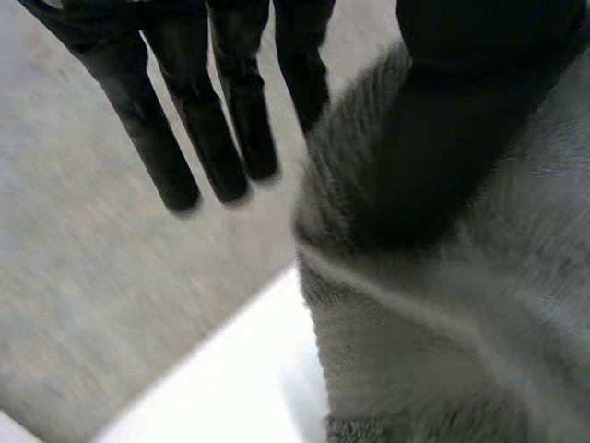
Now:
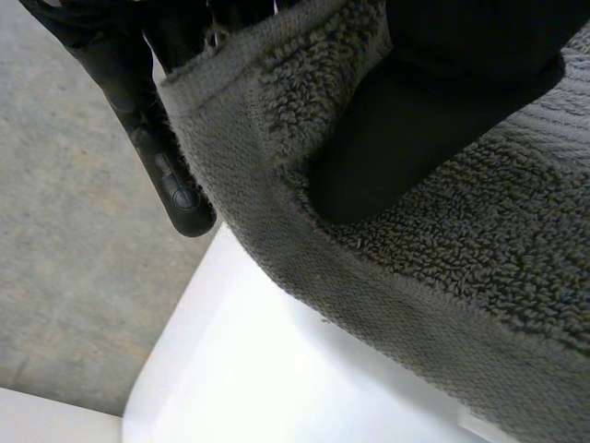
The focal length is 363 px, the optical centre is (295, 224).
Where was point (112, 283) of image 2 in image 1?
[121, 326]
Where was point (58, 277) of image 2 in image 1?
[76, 303]
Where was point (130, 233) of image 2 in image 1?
[157, 284]
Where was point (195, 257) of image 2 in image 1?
[208, 328]
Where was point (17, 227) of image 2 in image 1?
[61, 246]
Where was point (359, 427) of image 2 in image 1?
out of view
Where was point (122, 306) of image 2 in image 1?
[121, 351]
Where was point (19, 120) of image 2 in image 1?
[105, 153]
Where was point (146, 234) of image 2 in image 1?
[171, 290]
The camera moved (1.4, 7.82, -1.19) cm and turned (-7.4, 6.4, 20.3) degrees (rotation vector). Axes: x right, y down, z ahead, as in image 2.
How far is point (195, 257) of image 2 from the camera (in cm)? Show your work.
In image 1: (208, 328)
Lens distortion: small
With the camera's turn undone = (208, 328) rotated by (7.4, -6.4, -20.3) degrees = (202, 312)
Shift in y = 312 - 257 = 55 px
Pixels from centre = 312 - 224 = 88 px
Depth = (focal length * move down - pixels from centre * move ahead) / shift = (363 * 7.82 - 88 * (-1.19)) / 55 = (2838.66 - (-104.72)) / 55 = 2943.38 / 55 = 53.5 cm
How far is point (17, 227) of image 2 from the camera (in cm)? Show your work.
In image 1: (61, 246)
Lens distortion: small
With the camera's turn undone = (61, 246) rotated by (7.4, -6.4, -20.3) degrees = (20, 293)
Shift in y = 293 - 227 = 66 px
Pixels from centre = 293 - 224 = 69 px
Depth = (focal length * move down - pixels from centre * move ahead) / shift = (363 * 7.82 - 69 * (-1.19)) / 66 = (2838.66 - (-82.11)) / 66 = 2920.77 / 66 = 44.3 cm
